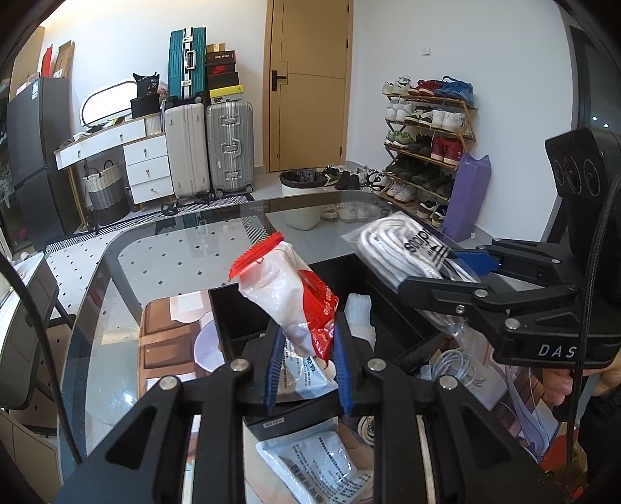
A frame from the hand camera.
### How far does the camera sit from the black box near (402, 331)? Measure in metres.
Maybe 0.225m.

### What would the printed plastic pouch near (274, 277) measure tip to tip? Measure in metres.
About 0.062m, I think.

